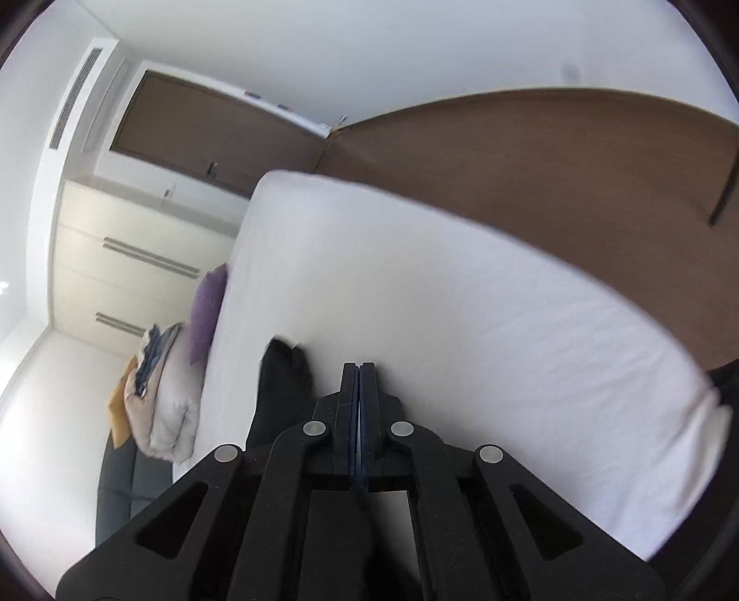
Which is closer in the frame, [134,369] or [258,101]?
[134,369]

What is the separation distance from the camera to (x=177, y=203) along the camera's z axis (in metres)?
2.432

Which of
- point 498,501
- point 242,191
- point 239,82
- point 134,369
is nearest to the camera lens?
point 498,501

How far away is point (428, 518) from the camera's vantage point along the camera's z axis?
0.153ft

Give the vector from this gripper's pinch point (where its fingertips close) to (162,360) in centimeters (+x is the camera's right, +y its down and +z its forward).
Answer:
(-96.0, 25.6, 98.1)

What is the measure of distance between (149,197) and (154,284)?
0.905m

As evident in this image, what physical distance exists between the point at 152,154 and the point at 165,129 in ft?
1.011

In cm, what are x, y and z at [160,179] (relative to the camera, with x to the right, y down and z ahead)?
(-218.4, -132.2, 231.8)

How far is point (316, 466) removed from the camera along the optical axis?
2.74 inches

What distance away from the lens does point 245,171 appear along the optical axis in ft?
8.956

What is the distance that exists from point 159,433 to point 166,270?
6.414ft

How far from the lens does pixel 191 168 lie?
2456 millimetres

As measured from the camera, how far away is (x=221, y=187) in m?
2.699

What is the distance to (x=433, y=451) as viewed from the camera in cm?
6.8

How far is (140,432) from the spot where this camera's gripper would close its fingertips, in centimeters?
150.5

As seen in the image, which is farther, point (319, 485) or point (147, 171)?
point (147, 171)

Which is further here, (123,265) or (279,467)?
(123,265)

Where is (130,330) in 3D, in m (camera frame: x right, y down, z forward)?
(-2.667, 0.351, 2.483)

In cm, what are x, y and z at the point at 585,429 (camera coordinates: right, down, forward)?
(7.1, 4.1, 6.0)

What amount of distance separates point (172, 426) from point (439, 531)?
140.7cm

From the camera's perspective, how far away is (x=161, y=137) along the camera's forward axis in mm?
2116

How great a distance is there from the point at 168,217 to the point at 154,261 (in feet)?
1.572

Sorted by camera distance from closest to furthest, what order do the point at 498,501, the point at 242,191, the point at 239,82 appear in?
the point at 498,501
the point at 239,82
the point at 242,191

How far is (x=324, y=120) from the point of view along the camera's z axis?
2.537 m

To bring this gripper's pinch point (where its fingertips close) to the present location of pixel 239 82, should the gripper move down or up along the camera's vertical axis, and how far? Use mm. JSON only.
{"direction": "up", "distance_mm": 2238}

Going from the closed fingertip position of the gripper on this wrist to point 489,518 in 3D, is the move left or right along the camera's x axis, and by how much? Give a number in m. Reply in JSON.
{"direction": "right", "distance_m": 0.031}

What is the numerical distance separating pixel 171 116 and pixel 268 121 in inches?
44.43
